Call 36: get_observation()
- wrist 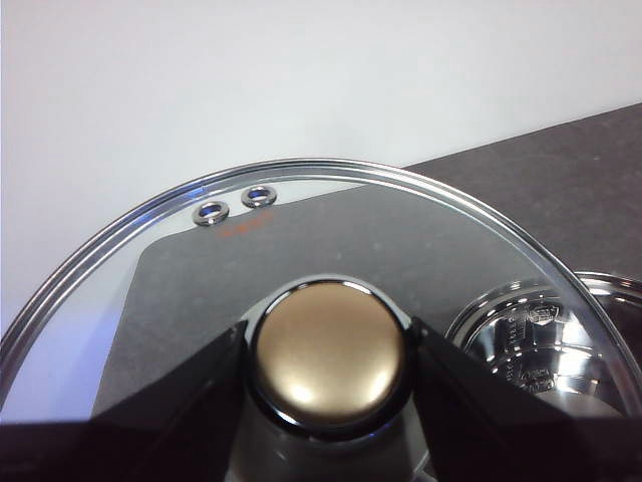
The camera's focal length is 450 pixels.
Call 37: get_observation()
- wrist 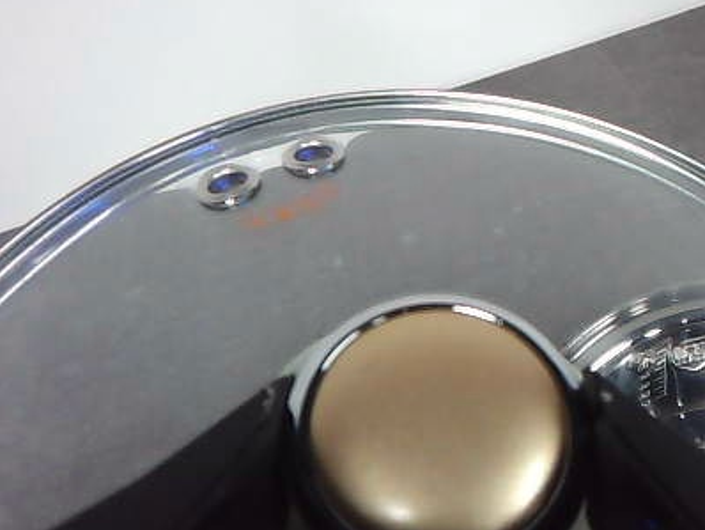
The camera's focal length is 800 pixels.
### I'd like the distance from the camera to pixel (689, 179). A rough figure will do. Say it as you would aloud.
One hundred ninety-three millimetres

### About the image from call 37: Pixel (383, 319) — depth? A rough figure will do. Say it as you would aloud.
One hundred nineteen millimetres

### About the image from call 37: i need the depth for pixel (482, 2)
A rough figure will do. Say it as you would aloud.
Eight hundred seventeen millimetres

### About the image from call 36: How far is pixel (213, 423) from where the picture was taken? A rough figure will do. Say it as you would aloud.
Ninety-six millimetres

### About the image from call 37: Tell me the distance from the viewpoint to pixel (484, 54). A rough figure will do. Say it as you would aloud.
Eight hundred fifty-nine millimetres

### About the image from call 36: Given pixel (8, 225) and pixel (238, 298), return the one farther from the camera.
Pixel (8, 225)

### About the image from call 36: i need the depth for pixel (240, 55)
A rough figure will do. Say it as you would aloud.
Seven hundred eleven millimetres

